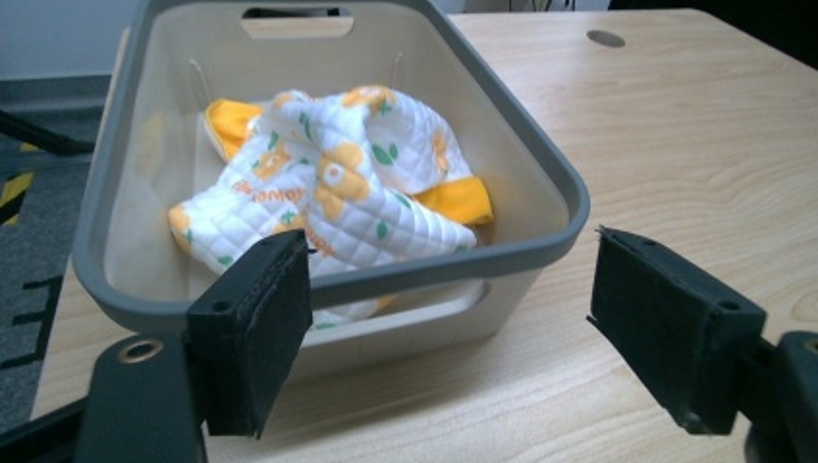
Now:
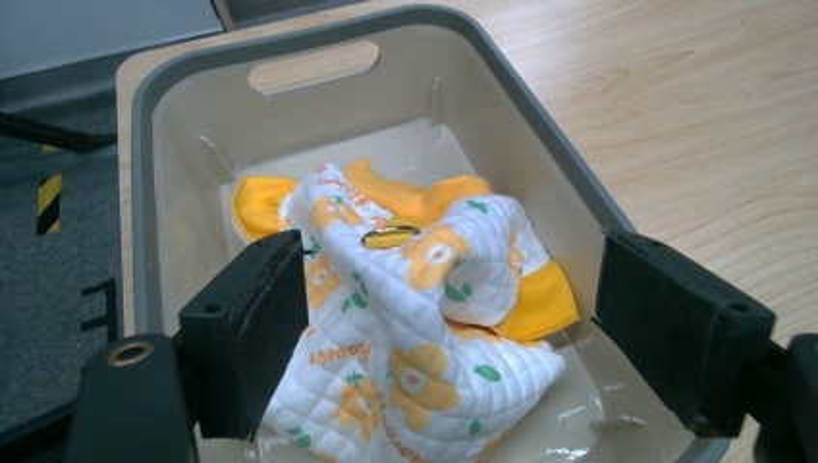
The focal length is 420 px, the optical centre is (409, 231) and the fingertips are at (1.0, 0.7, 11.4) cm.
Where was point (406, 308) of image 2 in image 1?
[337, 119]
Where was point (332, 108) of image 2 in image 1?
[309, 65]
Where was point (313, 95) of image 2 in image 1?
[294, 48]
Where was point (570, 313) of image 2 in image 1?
[484, 212]
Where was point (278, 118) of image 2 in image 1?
[261, 63]
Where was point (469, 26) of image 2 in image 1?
[430, 6]
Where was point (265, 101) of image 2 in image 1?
[252, 45]
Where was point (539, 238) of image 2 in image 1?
[466, 160]
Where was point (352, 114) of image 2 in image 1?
[325, 74]
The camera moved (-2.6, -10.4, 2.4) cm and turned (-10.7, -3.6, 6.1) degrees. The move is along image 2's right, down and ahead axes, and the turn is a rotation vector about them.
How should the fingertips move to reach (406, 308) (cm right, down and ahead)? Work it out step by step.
Match in image 1: (337, 119)
Lens distortion: small
Corrected for the turn = (337, 119) rotated by (10.7, 3.6, -6.1) degrees = (343, 39)
Parallax in y = 39 - 308 = -269 px
Pixels from centre = 39 - 231 = -192 px
Depth = (focal length * move down - pixels from centre * move ahead) / parallax = (420 * (-10.4) - (-192) * 2.4) / (-269) = (-4368 - (-460.8)) / (-269) = -3907.2 / (-269) = 14.5 cm
Right of the camera = (x - centre x) * depth / focal length = (406 - 409) * 14.5 / 420 = -0.1 cm
Down from the camera = (y - centre y) * depth / focal length = (308 - 231) * 14.5 / 420 = 2.7 cm
Offset = (right, down, depth) - fingertips = (-0.1, 2.7, 14.5) - (1.0, 0.7, 11.4) = (-1.1, 2.0, 3.1) cm
Between the fingers? no
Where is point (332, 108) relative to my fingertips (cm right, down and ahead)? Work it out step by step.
Match in image 1: (309, 65)
Lens distortion: small
Corrected for the turn = (309, 65) rotated by (10.7, 3.6, -6.1) degrees = (306, -19)
Parallax in y = -19 - 108 = -127 px
Pixels from centre = -19 - 231 = -250 px
Depth = (focal length * move down - pixels from centre * move ahead) / parallax = (420 * (-10.4) - (-250) * 2.4) / (-127) = (-4368 - (-600)) / (-127) = -3768 / (-127) = 29.7 cm
Right of the camera = (x - centre x) * depth / focal length = (332 - 409) * 29.7 / 420 = -5.4 cm
Down from the camera = (y - centre y) * depth / focal length = (108 - 231) * 29.7 / 420 = -8.7 cm
Offset = (right, down, depth) - fingertips = (-5.4, -8.7, 29.7) - (1.0, 0.7, 11.4) = (-6.4, -9.4, 18.3) cm
Between the fingers? no
